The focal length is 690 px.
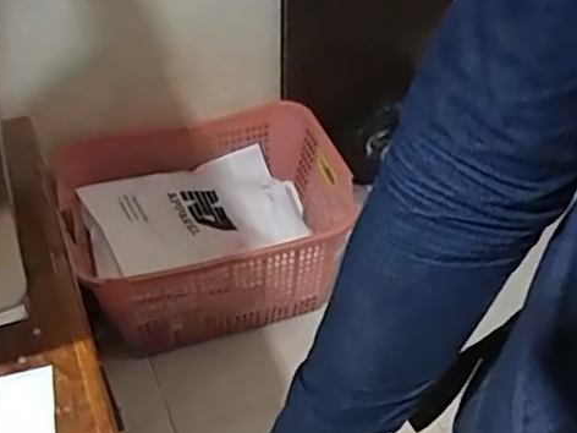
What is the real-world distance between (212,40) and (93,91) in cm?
29.6

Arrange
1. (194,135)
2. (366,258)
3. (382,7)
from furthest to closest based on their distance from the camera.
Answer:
(382,7) > (194,135) > (366,258)

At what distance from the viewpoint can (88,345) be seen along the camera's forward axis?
0.654m

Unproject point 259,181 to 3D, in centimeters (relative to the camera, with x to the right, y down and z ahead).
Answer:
(-6.8, -8.3, 163.4)

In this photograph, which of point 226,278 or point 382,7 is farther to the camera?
point 382,7

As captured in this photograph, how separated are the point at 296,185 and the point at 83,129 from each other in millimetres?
514

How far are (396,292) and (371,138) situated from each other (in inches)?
49.42

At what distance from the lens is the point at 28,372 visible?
2.071 feet

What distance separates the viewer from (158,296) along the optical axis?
4.534 ft

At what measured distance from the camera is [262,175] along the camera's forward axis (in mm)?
1639

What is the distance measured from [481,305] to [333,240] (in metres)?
0.950

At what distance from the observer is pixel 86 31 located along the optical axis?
1.324 metres

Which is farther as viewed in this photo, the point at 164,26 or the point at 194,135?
the point at 194,135

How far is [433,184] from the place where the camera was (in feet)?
1.225

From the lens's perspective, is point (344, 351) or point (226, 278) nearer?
point (344, 351)

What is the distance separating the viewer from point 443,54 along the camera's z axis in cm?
35.3

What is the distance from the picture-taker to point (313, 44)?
5.527 feet

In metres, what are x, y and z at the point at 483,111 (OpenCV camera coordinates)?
(0.095, -0.051, 0.332)

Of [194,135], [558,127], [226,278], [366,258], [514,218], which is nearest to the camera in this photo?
[558,127]

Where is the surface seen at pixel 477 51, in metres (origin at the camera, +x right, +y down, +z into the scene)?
(0.091, -0.079, 0.329)

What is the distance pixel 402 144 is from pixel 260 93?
146.7cm

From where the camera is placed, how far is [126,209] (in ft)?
4.948

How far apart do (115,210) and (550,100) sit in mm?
1295
